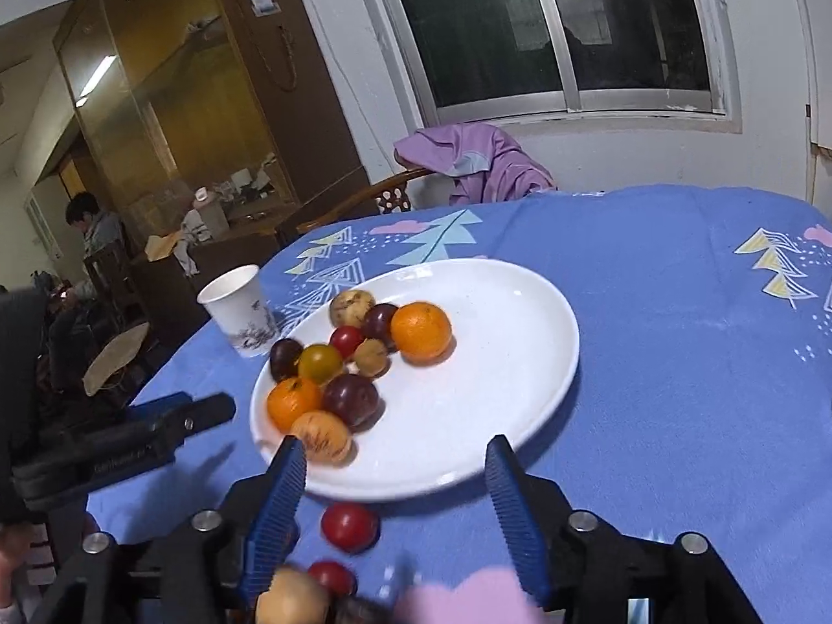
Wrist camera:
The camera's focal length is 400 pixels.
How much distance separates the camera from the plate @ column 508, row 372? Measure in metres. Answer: approximately 0.283 m
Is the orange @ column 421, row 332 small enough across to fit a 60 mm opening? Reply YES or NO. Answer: YES
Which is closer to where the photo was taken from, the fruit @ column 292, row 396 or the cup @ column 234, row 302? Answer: the fruit
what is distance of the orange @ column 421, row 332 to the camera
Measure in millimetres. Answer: approximately 299 mm
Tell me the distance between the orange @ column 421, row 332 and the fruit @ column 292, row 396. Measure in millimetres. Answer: approximately 106 mm
